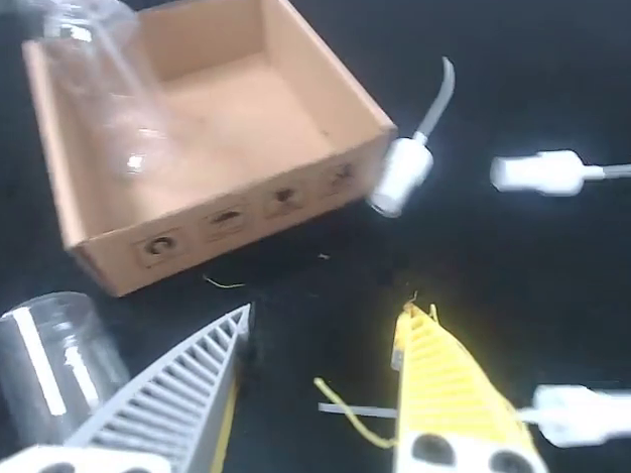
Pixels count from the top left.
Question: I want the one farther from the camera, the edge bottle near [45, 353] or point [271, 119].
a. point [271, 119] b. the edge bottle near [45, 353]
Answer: a

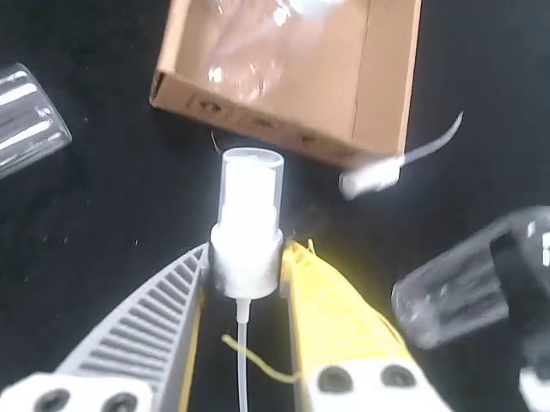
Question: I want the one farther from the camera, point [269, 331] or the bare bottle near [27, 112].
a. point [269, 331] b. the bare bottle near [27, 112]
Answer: a

